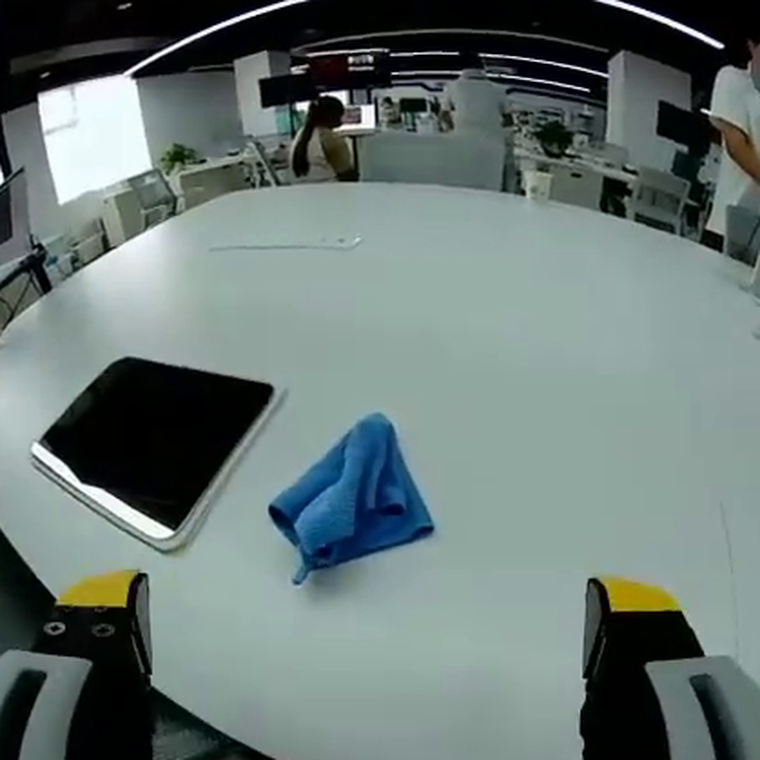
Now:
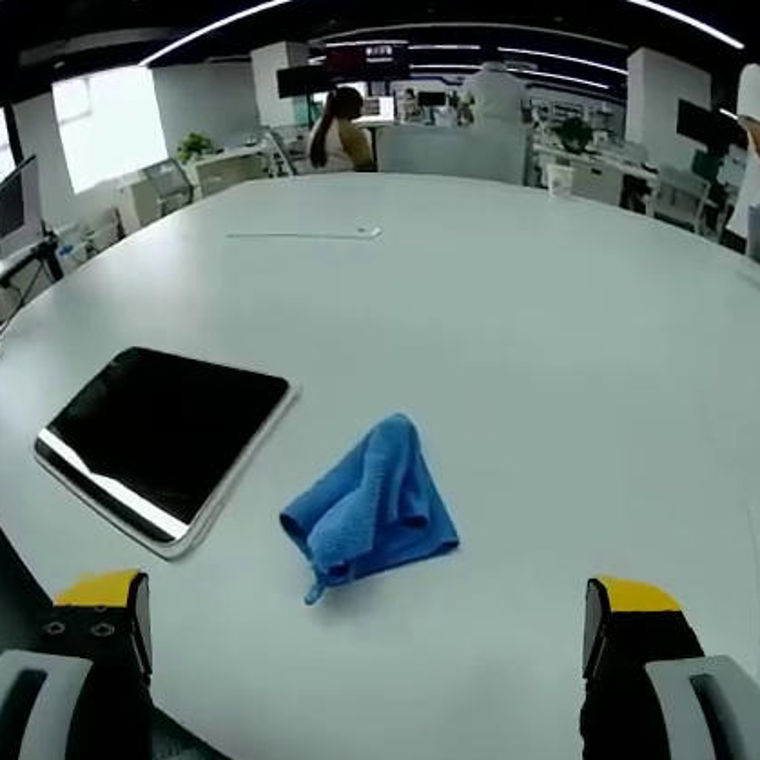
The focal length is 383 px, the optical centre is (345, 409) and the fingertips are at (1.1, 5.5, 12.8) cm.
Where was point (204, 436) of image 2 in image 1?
[194, 438]
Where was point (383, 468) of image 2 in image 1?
[362, 463]
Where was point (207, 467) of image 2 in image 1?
[198, 467]
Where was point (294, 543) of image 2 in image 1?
[282, 531]
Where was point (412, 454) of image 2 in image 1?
[389, 450]
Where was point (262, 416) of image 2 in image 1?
[249, 419]
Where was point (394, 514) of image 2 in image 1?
[372, 503]
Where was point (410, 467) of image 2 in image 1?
[388, 461]
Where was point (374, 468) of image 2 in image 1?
[354, 463]
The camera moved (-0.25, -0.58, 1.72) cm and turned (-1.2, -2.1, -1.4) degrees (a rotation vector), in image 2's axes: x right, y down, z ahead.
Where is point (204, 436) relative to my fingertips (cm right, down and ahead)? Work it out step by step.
Match in image 1: (194, 438)
Lens distortion: too large to triangulate
Estimated depth: about 25.8 cm
Right of the camera: about -10.0 cm
Down from the camera: about 1.9 cm
From the fingertips = (right, down, depth) - fingertips = (-10.0, 1.9, 25.8) - (1.1, 5.5, 12.8) = (-11.1, -3.6, 13.0) cm
Between the fingers? no
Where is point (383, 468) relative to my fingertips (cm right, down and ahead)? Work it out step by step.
Match in image 1: (362, 463)
Lens distortion: too large to triangulate
Estimated depth: about 19.8 cm
Right of the camera = (x - centre x) * depth / focal length = (383 - 345) * 19.8 / 383 = 2.0 cm
Down from the camera = (y - centre y) * depth / focal length = (468 - 409) * 19.8 / 383 = 3.1 cm
From the fingertips = (right, down, depth) - fingertips = (2.0, 3.1, 19.8) - (1.1, 5.5, 12.8) = (0.9, -2.4, 7.0) cm
Between the fingers? no
